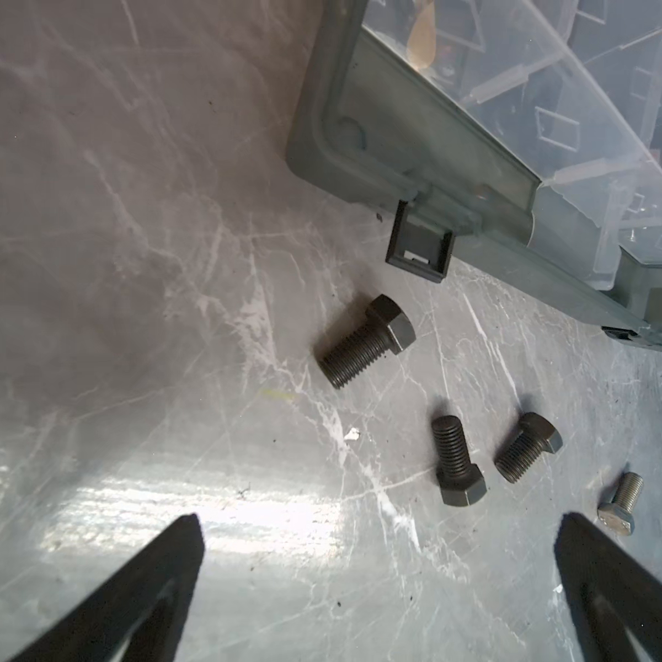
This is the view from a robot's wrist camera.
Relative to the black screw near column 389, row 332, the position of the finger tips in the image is lower.
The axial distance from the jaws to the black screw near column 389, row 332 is 74 millimeters.
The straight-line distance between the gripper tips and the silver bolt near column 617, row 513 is 301 millimeters.
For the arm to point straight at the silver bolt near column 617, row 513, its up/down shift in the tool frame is 178 millimeters down.
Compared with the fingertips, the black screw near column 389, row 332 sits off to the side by 5 millimeters right.
